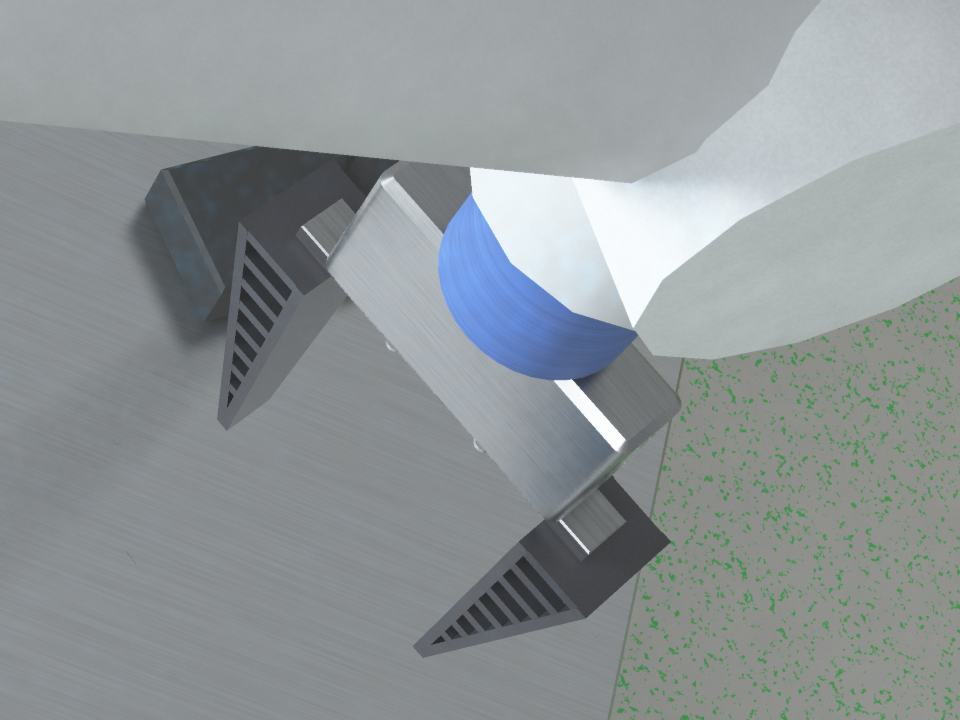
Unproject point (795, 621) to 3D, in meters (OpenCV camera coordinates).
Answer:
(0.258, 0.214, 1.910)

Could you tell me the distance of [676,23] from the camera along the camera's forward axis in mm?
374

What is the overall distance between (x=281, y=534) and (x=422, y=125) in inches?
22.81

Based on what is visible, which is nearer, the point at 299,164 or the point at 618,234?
the point at 618,234

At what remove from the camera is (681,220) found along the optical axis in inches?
16.05

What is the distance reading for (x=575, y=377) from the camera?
21.39 inches

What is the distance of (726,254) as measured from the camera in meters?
0.41

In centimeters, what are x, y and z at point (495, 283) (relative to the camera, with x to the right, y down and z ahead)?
(0.3, -1.7, 52.0)

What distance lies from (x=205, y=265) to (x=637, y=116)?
0.56 m

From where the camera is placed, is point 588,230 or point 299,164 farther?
point 299,164

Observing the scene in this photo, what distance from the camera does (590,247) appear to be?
47.2 centimetres

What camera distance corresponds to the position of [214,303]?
934mm

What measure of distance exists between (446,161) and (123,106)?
0.07m

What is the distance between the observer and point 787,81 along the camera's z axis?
15.62 inches

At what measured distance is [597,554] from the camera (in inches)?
23.39

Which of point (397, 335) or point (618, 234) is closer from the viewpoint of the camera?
point (618, 234)

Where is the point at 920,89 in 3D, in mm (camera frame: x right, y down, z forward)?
(74, -46, 393)

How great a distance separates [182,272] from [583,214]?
0.50m

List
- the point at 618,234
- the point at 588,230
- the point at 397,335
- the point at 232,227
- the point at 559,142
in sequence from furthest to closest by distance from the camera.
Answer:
the point at 232,227
the point at 397,335
the point at 588,230
the point at 618,234
the point at 559,142

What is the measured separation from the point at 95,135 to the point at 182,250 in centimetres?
6.7

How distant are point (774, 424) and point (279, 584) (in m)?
1.13

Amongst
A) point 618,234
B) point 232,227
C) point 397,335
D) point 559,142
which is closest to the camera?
point 559,142

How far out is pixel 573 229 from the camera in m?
0.47
